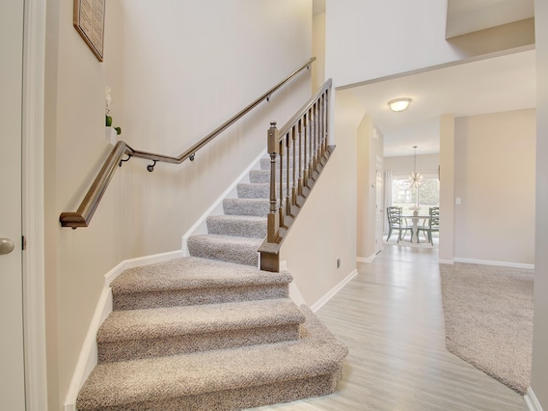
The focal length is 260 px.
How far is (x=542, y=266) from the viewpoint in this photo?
54.8 inches

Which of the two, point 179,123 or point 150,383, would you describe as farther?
point 179,123

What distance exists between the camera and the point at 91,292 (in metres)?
1.41

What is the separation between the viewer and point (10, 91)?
945mm

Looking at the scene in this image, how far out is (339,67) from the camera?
127 inches

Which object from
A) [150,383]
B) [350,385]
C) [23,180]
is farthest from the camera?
[350,385]

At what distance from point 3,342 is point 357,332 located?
7.42 feet

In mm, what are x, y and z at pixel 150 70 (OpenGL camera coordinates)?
(-1036, 1119, -2145)

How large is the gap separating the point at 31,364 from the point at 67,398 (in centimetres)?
28

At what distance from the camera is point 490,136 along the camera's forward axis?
4.90m

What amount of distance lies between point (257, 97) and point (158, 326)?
2.90 m

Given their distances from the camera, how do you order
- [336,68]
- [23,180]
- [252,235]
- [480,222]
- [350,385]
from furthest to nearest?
1. [480,222]
2. [336,68]
3. [252,235]
4. [350,385]
5. [23,180]

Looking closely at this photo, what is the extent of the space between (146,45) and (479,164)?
5662 mm

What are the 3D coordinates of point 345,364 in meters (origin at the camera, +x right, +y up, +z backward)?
(0.49, -1.09, -1.82)

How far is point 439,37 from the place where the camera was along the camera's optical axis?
2.67m

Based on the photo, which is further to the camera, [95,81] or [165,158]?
[165,158]

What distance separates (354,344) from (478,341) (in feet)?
3.33

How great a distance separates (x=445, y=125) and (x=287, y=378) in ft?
17.1

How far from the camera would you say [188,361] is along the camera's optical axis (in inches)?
57.4

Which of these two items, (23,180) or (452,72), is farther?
(452,72)

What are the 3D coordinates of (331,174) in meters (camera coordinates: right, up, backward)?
(0.68, 0.38, -3.16)

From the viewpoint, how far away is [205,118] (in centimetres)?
267

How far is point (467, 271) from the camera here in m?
4.38
